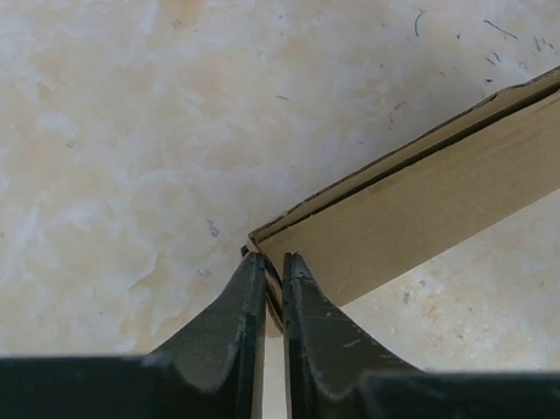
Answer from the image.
greater camera distance (the surface at x=145, y=101, the surface at x=266, y=281):
The surface at x=145, y=101
greater camera distance (the surface at x=143, y=277, the surface at x=514, y=413):
The surface at x=143, y=277
greater camera distance (the surface at x=323, y=32, the surface at x=109, y=312):
The surface at x=323, y=32
